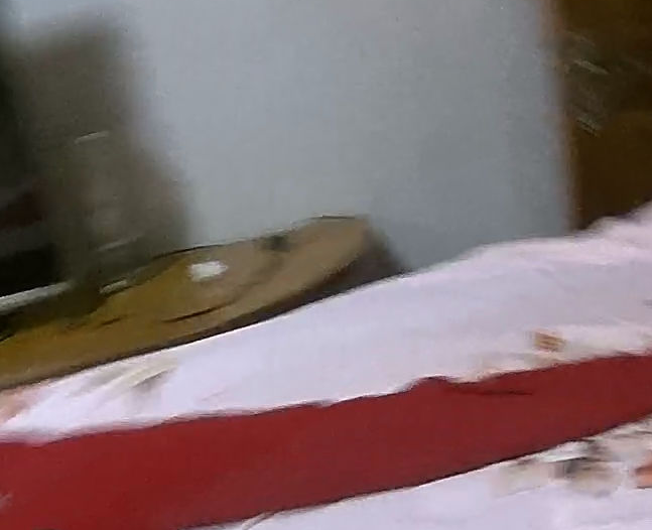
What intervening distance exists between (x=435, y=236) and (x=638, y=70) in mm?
537

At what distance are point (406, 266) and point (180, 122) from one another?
52.8 centimetres

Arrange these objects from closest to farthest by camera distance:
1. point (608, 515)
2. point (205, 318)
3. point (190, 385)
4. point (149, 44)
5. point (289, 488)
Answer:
1. point (608, 515)
2. point (289, 488)
3. point (190, 385)
4. point (205, 318)
5. point (149, 44)

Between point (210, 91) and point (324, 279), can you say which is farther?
point (210, 91)

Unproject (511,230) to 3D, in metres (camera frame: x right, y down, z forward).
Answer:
(0.387, -0.078, 1.549)

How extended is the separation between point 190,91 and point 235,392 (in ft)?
2.887

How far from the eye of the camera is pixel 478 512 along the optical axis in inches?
16.04

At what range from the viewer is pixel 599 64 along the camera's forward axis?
135.5cm

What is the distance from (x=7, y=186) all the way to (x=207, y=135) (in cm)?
42.1

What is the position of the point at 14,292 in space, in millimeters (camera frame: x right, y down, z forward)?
(-486, 32, 1108)

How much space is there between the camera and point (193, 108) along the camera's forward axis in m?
1.361

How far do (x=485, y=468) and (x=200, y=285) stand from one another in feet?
2.694

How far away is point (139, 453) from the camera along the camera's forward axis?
0.528 meters

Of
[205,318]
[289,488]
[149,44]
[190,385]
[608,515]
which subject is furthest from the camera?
[149,44]

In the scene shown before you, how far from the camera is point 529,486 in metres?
0.420

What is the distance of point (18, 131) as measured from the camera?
3.454 ft

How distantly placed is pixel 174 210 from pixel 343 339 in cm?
81.0

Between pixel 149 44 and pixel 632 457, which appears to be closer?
pixel 632 457

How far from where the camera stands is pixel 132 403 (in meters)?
0.619

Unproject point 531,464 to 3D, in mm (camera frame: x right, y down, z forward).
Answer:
(127, 120, 441)

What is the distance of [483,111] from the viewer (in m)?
1.473

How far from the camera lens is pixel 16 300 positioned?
3.649 ft
